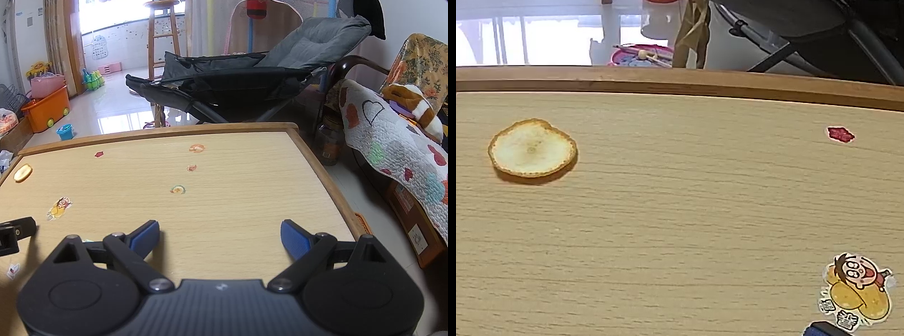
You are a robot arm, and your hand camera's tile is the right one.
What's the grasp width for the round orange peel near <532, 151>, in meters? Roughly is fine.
Around 0.04 meters, I'd say.
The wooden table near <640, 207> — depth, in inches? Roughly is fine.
That's 9 inches.
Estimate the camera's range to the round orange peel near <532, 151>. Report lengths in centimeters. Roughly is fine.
Estimated at 24 centimeters.
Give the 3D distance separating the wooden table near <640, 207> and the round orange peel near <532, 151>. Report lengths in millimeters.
Around 59 millimeters, point to point.
